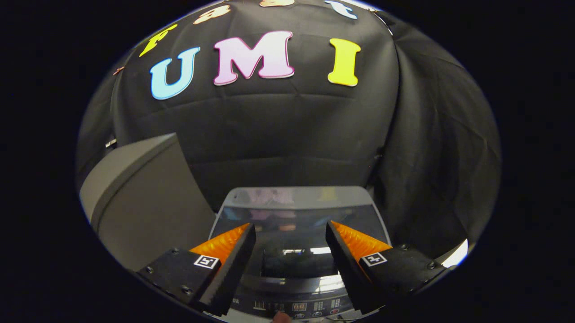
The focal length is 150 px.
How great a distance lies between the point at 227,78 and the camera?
470mm

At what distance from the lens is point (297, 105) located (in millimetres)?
574

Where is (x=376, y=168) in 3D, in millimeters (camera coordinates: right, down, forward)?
(528, 2, 795)

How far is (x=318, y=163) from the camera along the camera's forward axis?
750 millimetres

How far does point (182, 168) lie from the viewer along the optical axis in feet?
0.756

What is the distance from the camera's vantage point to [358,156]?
0.742 metres

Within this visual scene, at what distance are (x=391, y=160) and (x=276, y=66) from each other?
776 millimetres

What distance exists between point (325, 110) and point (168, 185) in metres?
0.638

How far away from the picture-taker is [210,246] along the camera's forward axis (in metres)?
0.090

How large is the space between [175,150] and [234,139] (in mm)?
449

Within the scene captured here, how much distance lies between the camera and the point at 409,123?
0.504 m

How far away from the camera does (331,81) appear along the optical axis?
514 mm

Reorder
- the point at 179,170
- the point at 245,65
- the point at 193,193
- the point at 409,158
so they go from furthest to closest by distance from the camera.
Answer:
1. the point at 409,158
2. the point at 245,65
3. the point at 193,193
4. the point at 179,170

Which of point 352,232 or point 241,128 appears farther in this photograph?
point 241,128

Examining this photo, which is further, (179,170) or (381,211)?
(381,211)

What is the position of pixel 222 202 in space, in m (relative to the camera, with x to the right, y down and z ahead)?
(-0.433, 0.251, 0.844)

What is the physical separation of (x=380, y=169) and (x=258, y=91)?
80.1 cm
